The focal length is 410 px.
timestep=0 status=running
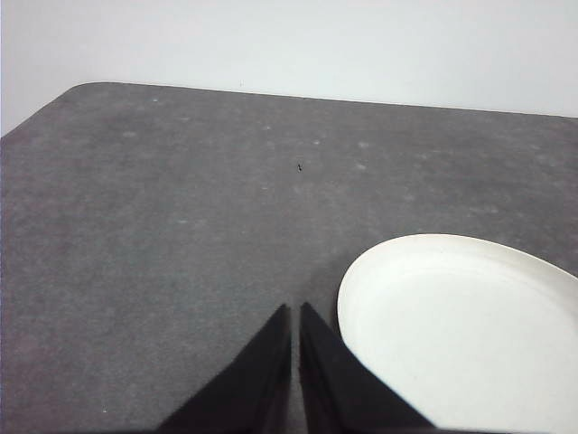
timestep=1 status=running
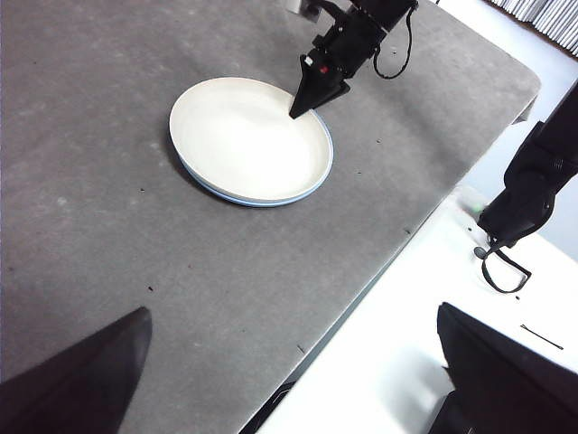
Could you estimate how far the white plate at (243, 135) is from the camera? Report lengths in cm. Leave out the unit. 54.2
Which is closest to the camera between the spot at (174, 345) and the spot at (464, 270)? spot at (174, 345)
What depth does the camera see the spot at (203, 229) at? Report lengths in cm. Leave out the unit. 45.4
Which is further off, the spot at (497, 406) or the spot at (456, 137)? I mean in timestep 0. spot at (456, 137)
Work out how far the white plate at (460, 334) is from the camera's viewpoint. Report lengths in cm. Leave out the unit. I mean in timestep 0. 28.2
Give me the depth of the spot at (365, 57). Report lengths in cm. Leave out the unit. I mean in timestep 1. 50.5
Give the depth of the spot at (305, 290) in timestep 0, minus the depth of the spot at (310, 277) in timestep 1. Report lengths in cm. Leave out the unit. -15.1
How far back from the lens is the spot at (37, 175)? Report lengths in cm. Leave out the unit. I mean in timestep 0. 40.9
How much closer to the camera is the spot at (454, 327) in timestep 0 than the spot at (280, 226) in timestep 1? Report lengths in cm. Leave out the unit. 19.8
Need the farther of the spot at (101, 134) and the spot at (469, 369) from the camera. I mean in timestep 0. spot at (101, 134)
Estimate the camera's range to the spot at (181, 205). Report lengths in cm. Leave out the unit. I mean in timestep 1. 46.4
